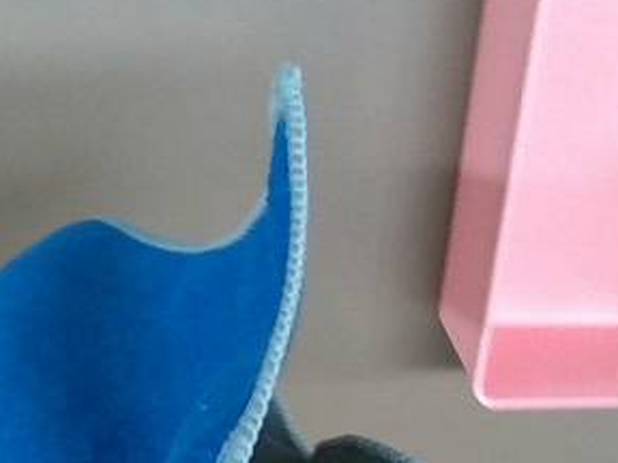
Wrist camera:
Q: What's the distance to the cloth at 129,393 from the camera position? Answer in centimeters.
A: 18.4
Q: Point 37,187: more than 29 centimeters from the lens or not?
A: Yep.
Q: Nearer to camera: point 556,1, or point 256,382?
A: point 256,382
Q: What's the range from the camera to point 552,185? Answer in centimeters.
A: 57.9
Q: How much distance separates the camera from point 187,142? Answer in centimeters.
A: 52.9
